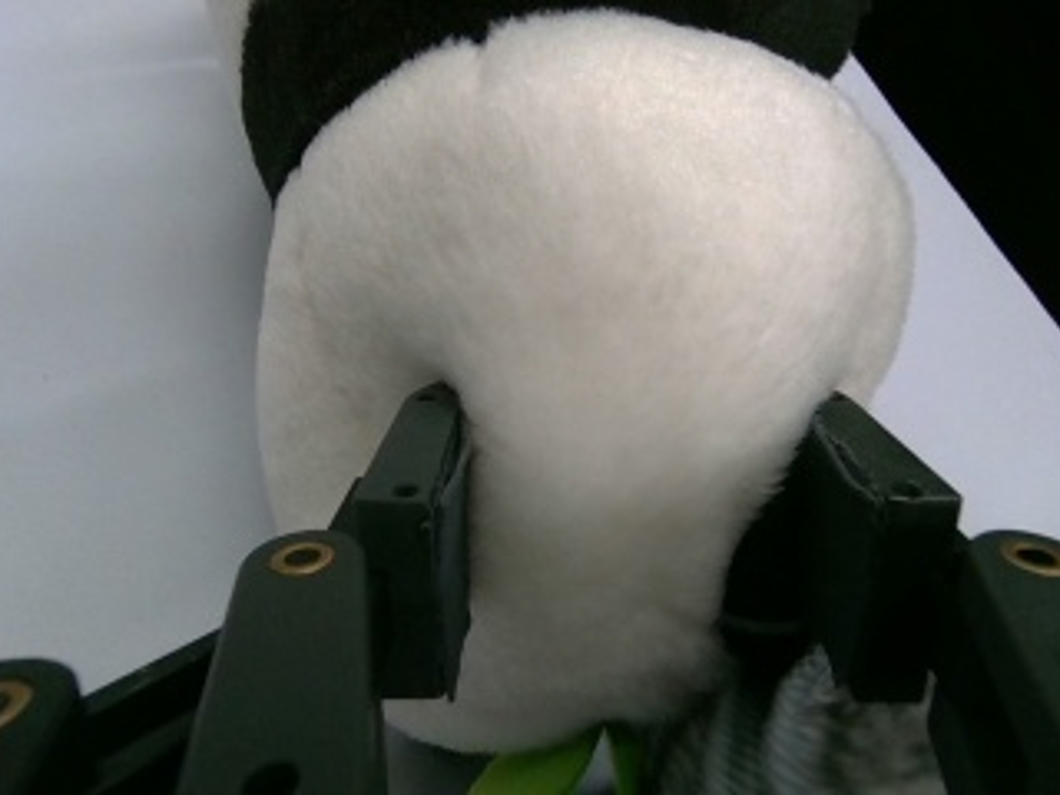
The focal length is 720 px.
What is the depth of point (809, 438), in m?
0.09
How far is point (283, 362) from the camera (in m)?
0.12
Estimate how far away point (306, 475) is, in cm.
12.2
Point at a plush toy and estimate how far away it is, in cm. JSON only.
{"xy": [591, 233], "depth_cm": 8.7}
